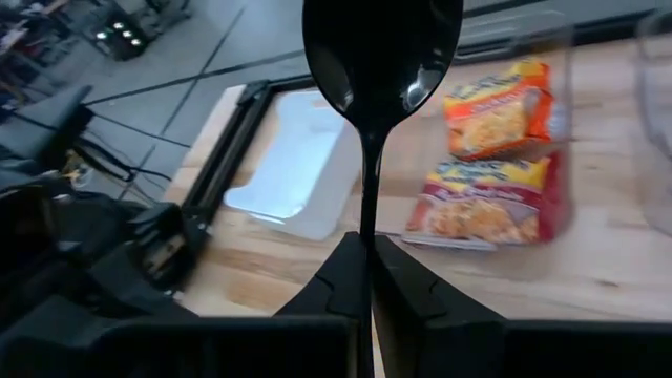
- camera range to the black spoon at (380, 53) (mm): 82
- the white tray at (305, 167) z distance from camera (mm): 533
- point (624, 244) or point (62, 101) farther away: point (62, 101)
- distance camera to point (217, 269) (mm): 510
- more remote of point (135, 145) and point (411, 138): point (135, 145)
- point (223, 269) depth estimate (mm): 505
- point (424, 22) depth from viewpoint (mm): 79
